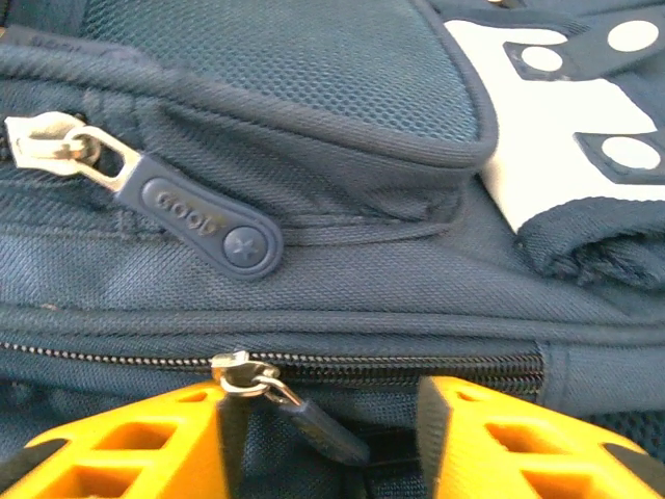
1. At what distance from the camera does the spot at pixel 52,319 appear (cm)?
7.8
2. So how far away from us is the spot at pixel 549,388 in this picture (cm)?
9.2
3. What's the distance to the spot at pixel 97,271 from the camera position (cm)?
7.8
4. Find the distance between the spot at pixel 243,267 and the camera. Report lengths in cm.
7.2
